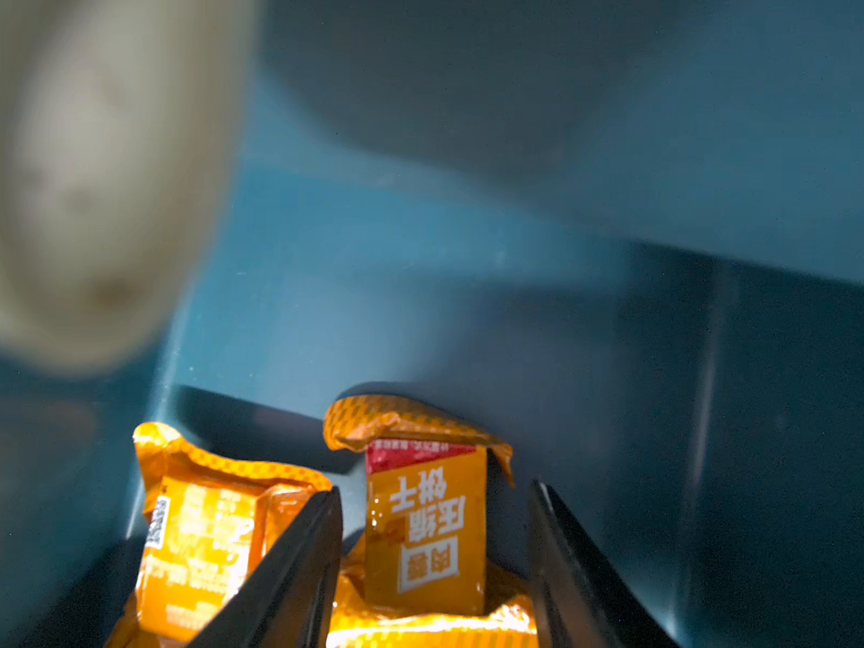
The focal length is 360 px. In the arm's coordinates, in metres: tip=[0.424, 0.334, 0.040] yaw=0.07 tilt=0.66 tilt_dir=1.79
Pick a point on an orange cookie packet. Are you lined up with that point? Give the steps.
Orange cookie packet: pixel (425, 533)
Going straight down, the gripper lands at: (431, 518)
Gap right in the picture ≈ -0.001 m
Gap up in the picture ≈ -0.004 m
Picture right, in the arm's axes = (cos(yaw), sin(yaw)) = (cos(0.07), sin(0.07)) = (0.998, 0.070)
Picture up, in the arm's axes = (-sin(yaw), cos(yaw)) = (-0.070, 0.998)
Move = gap right · picture right + gap up · picture up = -0.001 · (0.998, 0.070) + (-0.004) · (-0.070, 0.998) = (-0.001, -0.004) m
Target = tip + move = (0.424, 0.334) + (-0.001, -0.004) = (0.423, 0.330) m
Distance to move = √((-0.001)² + (-0.004)²) = 0.004 m
Lined up (within 0.02 m)? 0.004 < 0.02, so yes
